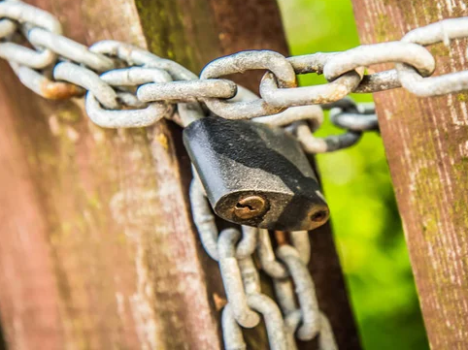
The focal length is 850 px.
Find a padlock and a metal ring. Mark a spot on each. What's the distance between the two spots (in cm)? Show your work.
Padlock: at (255, 175), depth ≈ 32.0 cm
Metal ring: at (381, 57), depth ≈ 26.9 cm
Gap in the image plane ≈ 5.4 cm
Depth gap = 32.0 - 26.9 = 5.1 cm
Straight-line distance = √(gap in the image plane² + depth gap²) = √(5.4² + 5.1²) = 7.4 cm
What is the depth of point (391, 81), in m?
0.28
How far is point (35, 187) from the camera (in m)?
0.41
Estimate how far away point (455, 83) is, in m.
0.27
